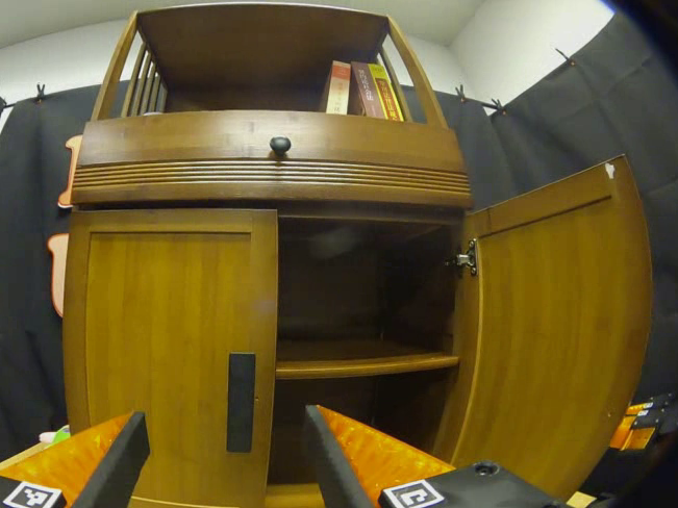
> depth from camera for the surface at [426, 108]
a) 52.7 cm b) 33.8 cm
a
> i need the depth for the small round knob at pixel [279, 145]
a) 69.8 cm b) 126.0 cm c) 227.4 cm d) 38.7 cm
d
> The surface at [0, 363] or the surface at [80, 96], farther from camera?
a) the surface at [0, 363] b) the surface at [80, 96]
b
> What's farther from the viewpoint: the surface at [311, 287] or the surface at [212, 361]?
a) the surface at [311, 287] b) the surface at [212, 361]
a
> Measure the straight-line distance from the surface at [0, 363] to the small round knob at pixel [279, 145].
a) 64.8 cm b) 104.1 cm
b
> Is the surface at [374, 312] less than 35 cm out from the lens?
a) Yes b) No
b
> From this vantage point, how far off is the surface at [94, 270]?
a) 15.1 cm b) 32.5 cm c) 150.6 cm d) 70.0 cm
b
